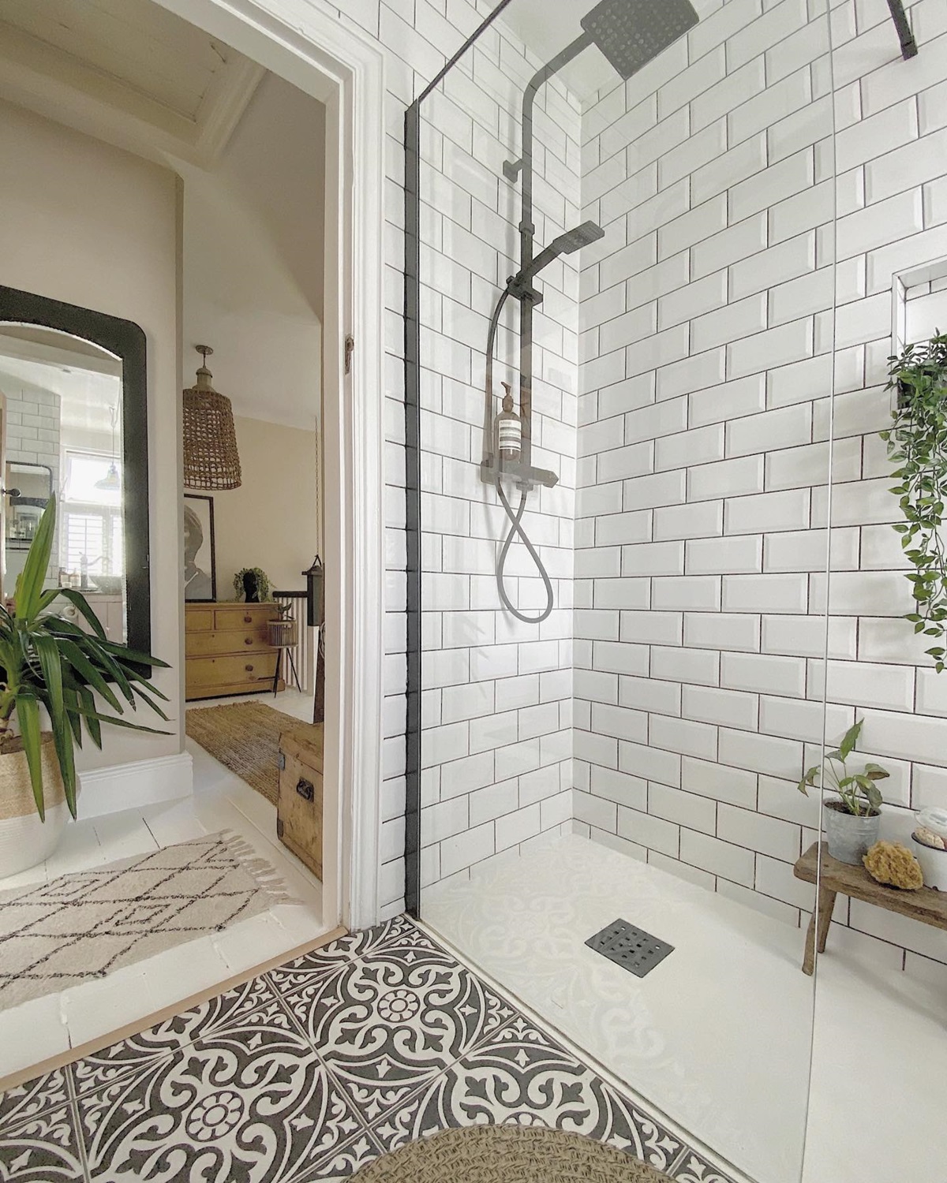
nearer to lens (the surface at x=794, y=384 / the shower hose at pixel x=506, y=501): The surface at x=794, y=384
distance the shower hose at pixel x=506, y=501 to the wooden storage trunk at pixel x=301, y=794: 109 cm
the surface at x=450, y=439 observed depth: 167 cm
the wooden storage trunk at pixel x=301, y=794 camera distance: 193 cm
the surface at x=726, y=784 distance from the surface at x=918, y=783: 48 cm
